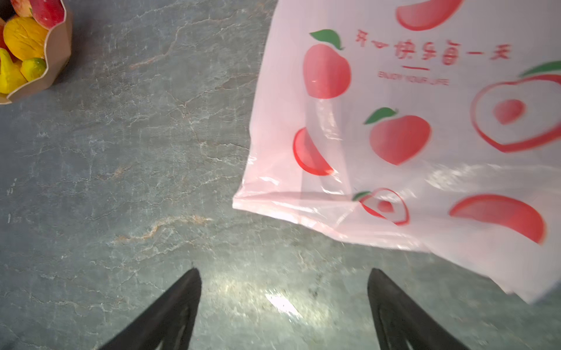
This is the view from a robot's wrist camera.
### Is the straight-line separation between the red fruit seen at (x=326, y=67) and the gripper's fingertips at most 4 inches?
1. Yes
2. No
2

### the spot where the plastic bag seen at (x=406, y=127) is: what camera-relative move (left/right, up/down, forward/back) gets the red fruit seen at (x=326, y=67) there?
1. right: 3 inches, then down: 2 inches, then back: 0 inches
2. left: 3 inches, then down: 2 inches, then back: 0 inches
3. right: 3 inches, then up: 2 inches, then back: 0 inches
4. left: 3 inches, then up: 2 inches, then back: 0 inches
1

